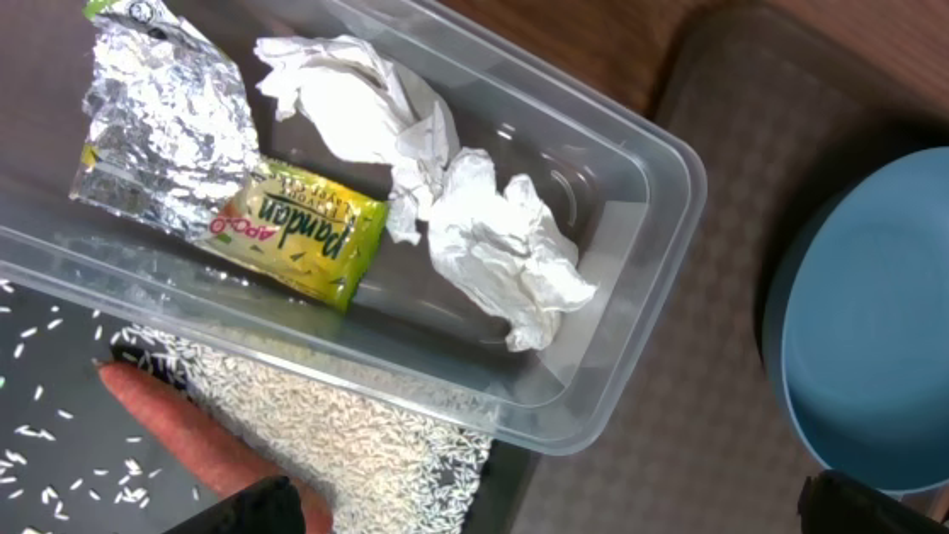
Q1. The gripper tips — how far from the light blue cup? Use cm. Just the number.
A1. 36.6

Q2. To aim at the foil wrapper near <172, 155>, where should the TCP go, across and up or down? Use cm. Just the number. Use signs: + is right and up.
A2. -16.4, +2.6

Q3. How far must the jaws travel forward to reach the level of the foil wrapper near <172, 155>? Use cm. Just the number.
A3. 17.3

